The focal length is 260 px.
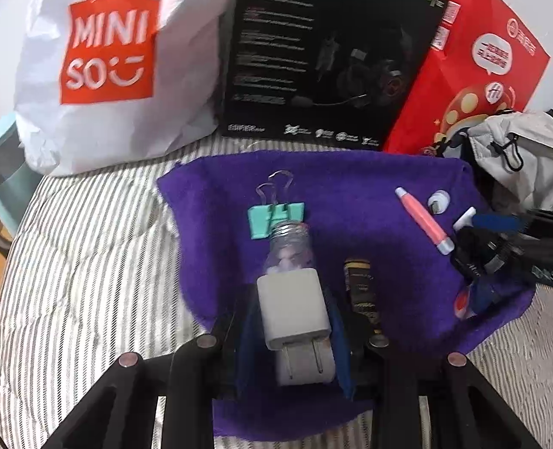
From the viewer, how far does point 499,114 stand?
0.715ft

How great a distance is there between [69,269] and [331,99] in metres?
0.302

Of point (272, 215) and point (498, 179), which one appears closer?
point (272, 215)

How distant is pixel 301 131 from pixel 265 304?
9.30 inches

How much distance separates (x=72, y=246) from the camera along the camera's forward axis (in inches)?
7.06

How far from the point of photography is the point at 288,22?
18.6cm

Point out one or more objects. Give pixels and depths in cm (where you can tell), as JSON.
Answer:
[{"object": "black-and-gold tube", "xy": [360, 287], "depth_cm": 18.5}, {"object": "white MINISO bag", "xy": [95, 47]}, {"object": "red paper bag", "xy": [475, 68], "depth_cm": 19.5}, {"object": "grey drawstring pouch", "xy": [527, 158]}, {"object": "teal binder clip", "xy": [276, 218], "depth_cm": 20.3}, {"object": "white charger plug", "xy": [291, 308], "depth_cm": 9.6}]

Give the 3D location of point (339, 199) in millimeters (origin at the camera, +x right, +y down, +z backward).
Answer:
(61, -24, -248)

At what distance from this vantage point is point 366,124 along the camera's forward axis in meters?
0.285

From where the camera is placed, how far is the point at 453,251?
0.737ft

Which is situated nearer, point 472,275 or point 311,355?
point 311,355

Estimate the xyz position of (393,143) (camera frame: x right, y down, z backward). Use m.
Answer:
(0.150, -0.105, -0.304)

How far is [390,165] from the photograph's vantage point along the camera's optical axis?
26.2cm

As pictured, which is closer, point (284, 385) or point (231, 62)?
point (284, 385)

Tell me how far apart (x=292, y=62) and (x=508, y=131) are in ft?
0.850

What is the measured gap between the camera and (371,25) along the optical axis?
18.7cm

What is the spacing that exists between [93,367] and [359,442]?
18.9 cm

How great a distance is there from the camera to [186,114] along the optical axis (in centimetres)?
22.8
